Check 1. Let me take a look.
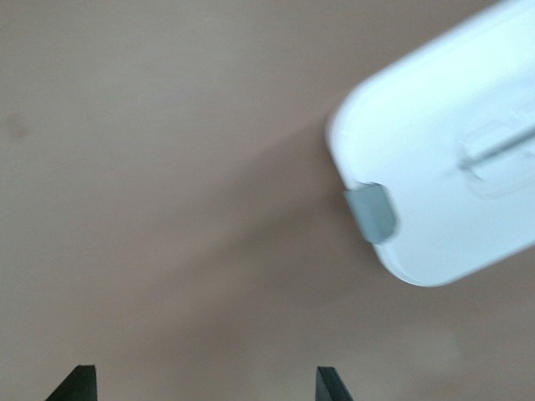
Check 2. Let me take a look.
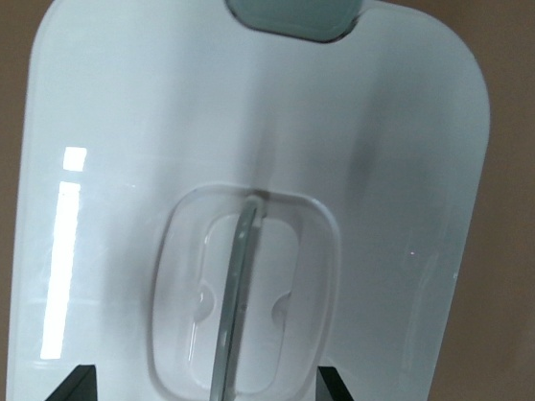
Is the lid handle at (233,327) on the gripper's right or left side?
Right.
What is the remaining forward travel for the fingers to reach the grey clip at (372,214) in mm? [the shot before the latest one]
Approx. 228 mm.
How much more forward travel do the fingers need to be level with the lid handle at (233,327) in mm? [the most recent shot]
Around 42 mm to go.
